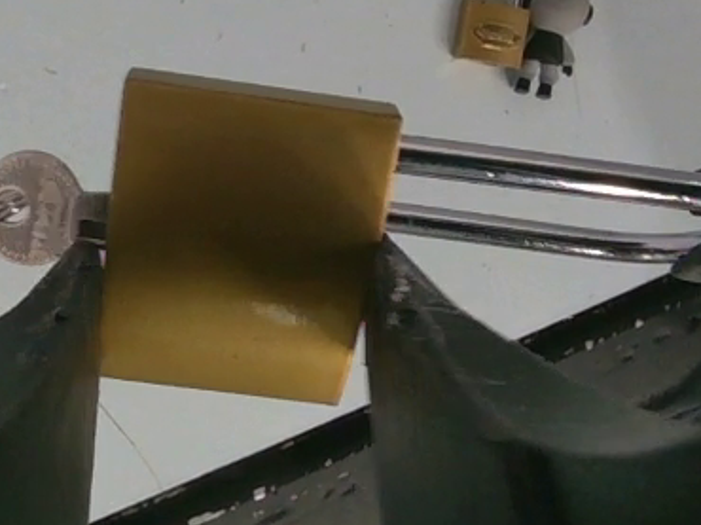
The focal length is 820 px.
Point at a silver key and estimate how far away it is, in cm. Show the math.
Pixel: (23, 213)
Endpoints: (7, 259), (25, 153)
Size in the image = √((25 − 7)² + (259 − 153)²) = 108 px
Physical size ≈ 1.9 cm
Depth = focal length × physical size ÷ size in the image = 820 × 1.9 ÷ 108 = 14.4 cm
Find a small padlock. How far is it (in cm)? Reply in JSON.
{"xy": [493, 21], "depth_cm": 34.9}
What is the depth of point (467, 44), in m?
0.349
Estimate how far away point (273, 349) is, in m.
0.138
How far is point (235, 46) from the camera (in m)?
0.320
